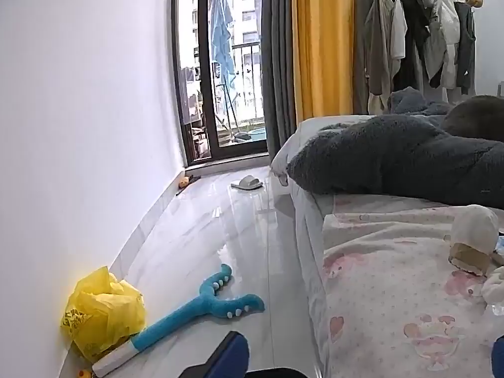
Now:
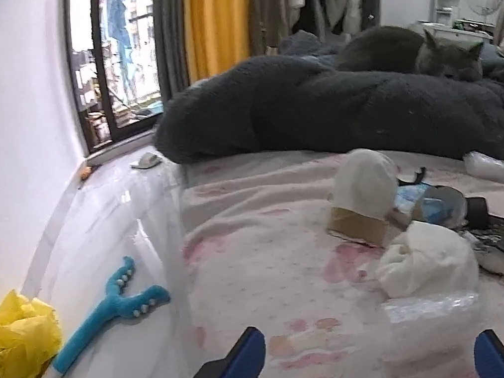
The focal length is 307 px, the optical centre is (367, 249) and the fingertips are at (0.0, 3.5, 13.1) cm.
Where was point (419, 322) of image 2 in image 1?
out of view
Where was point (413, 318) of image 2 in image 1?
out of view
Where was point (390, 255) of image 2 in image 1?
[492, 280]
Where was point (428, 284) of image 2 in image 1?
out of view
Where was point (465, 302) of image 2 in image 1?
out of view
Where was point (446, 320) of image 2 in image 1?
out of view
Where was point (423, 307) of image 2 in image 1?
out of view
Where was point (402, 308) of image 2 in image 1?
[502, 307]
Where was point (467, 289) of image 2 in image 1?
out of view
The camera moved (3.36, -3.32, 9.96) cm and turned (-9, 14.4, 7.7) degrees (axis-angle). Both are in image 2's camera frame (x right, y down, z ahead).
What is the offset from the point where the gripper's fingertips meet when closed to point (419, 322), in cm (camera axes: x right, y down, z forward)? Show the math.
Match in image 1: out of view, so can't triangulate
Depth ≈ 15.9 cm
Right of the camera ≈ 2.8 cm
Down from the camera ≈ 3.9 cm
From the fingertips = (right, down, depth) − fingertips = (2.8, 3.9, 15.9) − (0.0, 3.5, 13.1) = (2.8, 0.4, 2.8) cm
Would closing now pinch that exact spot? no
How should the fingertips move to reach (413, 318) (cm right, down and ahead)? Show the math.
Match in image 1: out of view, so can't triangulate
Depth ≈ 16.0 cm
Right of the camera = (x − centre x) × depth ÷ focal length = (413 − 367) × 16.0 ÷ 307 = 2.4 cm
Down from the camera = (y − centre y) × depth ÷ focal length = (318 − 249) × 16.0 ÷ 307 = 3.6 cm
From the fingertips = (right, down, depth) − fingertips = (2.4, 3.6, 16.0) − (0.0, 3.5, 13.1) = (2.4, 0.1, 2.9) cm
Would closing now pinch that exact spot? no
